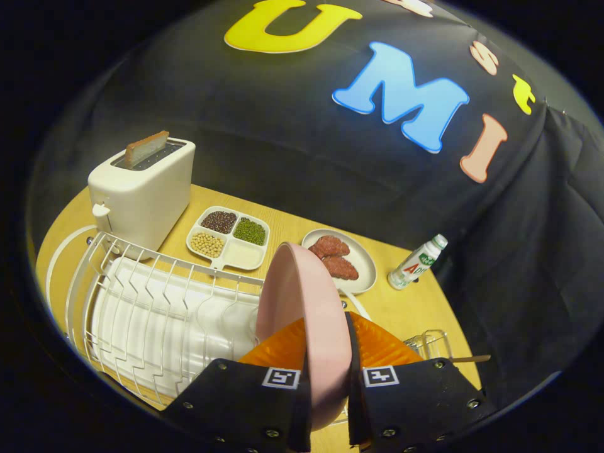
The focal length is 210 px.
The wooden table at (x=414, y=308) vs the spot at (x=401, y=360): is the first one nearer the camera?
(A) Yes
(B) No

(B) No

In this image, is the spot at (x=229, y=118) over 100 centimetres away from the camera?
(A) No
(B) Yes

(A) No

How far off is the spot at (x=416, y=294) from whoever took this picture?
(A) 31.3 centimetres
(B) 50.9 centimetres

(B) 50.9 centimetres

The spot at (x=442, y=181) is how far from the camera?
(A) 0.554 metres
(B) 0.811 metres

(A) 0.554 metres

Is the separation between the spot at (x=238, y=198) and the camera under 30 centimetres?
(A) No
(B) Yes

(A) No

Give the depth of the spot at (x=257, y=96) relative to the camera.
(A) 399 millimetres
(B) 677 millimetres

(A) 399 millimetres

